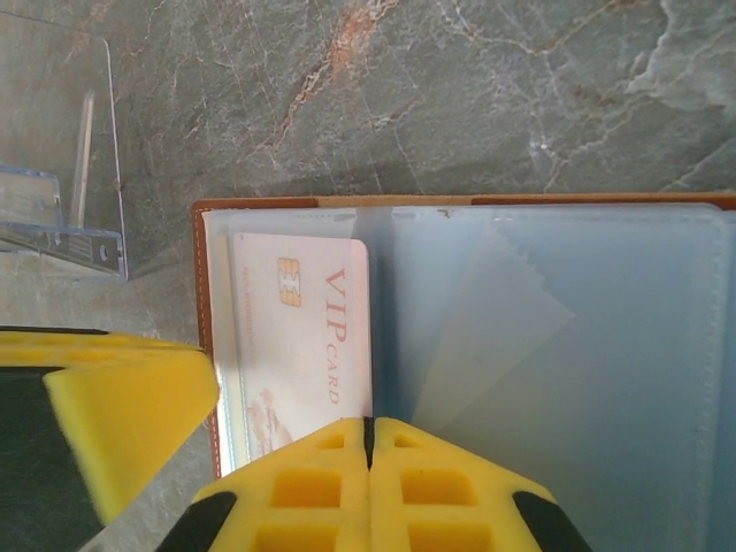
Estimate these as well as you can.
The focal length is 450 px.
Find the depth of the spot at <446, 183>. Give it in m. 0.091 meters
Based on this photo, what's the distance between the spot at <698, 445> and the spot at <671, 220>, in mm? 31 millimeters
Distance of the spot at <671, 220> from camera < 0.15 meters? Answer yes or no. yes
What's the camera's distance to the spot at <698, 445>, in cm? 6.1 centimeters
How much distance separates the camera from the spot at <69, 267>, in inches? 7.6 inches
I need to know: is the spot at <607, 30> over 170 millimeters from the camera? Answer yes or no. no
